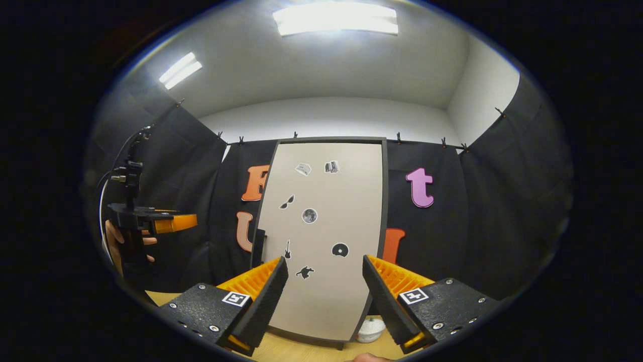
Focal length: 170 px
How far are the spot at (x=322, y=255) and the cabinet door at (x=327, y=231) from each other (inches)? Approximately 3 inches.
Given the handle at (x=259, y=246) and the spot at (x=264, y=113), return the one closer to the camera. The handle at (x=259, y=246).
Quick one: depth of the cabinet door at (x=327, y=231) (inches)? Approximately 16 inches.
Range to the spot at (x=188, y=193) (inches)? Approximately 34 inches.
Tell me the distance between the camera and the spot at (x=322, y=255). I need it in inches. Approximately 15 inches.
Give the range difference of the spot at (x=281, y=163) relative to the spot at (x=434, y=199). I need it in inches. Approximately -20 inches.
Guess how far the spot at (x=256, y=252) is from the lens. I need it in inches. Approximately 15 inches.
